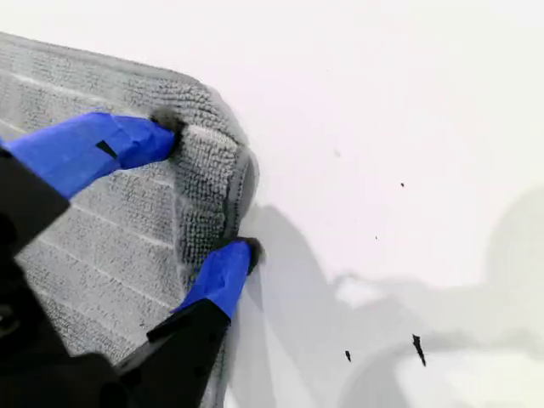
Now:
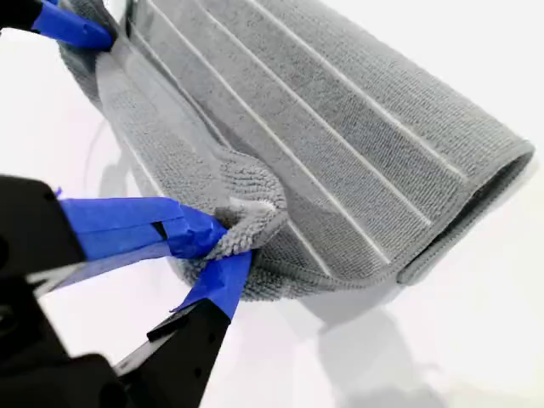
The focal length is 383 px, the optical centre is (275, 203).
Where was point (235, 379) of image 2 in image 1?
out of view
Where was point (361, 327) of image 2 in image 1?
out of view
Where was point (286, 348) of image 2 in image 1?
out of view
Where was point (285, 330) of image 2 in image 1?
out of view
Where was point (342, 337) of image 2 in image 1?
out of view
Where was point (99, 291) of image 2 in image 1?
out of view
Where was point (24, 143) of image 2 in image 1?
out of view
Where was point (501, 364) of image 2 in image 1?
out of view
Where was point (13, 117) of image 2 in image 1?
out of view
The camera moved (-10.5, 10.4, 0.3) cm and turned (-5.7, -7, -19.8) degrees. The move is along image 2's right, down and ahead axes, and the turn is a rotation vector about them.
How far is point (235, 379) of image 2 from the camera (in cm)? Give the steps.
Same point in image 1: out of view, so can't triangulate
Depth ≈ 24.0 cm
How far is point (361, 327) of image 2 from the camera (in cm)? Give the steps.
Same point in image 1: out of view, so can't triangulate
Depth ≈ 19.2 cm
